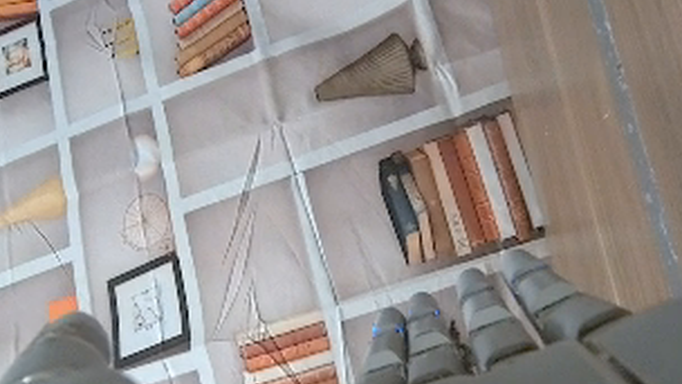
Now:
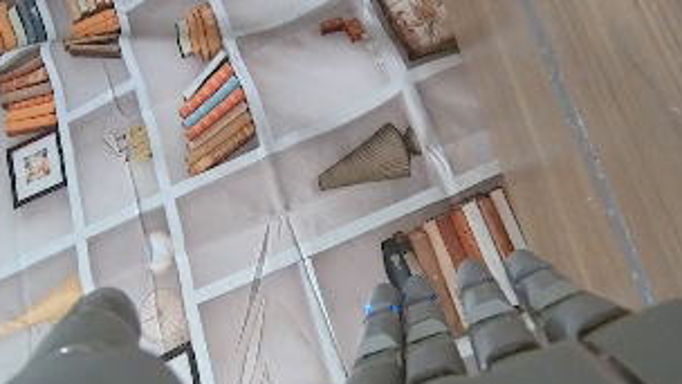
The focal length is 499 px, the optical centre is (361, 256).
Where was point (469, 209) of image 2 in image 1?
[474, 133]
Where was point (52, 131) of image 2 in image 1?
[33, 19]
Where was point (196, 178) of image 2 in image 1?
[186, 80]
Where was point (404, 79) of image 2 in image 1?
out of view
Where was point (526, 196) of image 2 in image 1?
[536, 124]
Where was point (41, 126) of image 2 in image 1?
[21, 14]
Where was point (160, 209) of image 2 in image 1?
[147, 112]
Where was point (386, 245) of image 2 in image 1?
[384, 165]
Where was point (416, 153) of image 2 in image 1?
[421, 68]
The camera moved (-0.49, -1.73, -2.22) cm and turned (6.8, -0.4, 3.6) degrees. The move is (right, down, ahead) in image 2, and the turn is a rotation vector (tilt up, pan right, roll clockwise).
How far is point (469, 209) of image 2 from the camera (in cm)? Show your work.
Same point in image 1: (474, 133)
Lens distortion: small, but non-square pixels can throw off triangulation
Estimated depth ≈ 59.5 cm
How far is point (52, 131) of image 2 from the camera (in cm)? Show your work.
Same point in image 1: (33, 19)
Lens distortion: small, but non-square pixels can throw off triangulation
Estimated depth ≈ 78.2 cm
